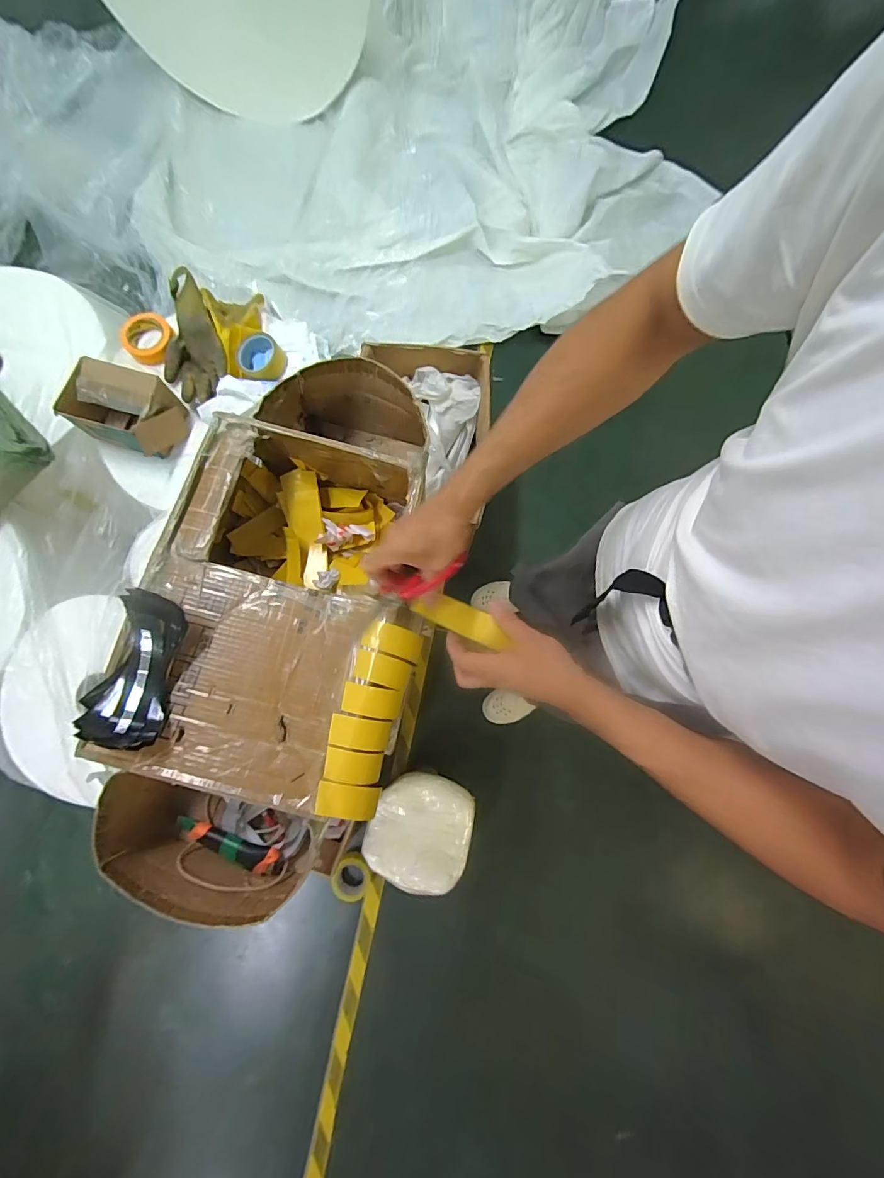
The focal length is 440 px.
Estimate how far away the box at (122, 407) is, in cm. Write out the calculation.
Endpoints: (61, 389), (189, 434)
True size ≈ 27.5 cm
Size in the image = √((189 − 61)² + (434 − 389)²) = 136 px
Depth = focal length × true size ÷ size in the image = 440 × 27.5 ÷ 136 = 89.0 cm
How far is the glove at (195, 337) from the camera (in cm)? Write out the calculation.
Endpoints: (192, 274), (184, 402)
True size ≈ 28.1 cm
Size in the image = √((192 − 184)² + (402 − 274)²) = 128 px
Depth = focal length × true size ÷ size in the image = 440 × 28.1 ÷ 128 = 96.6 cm
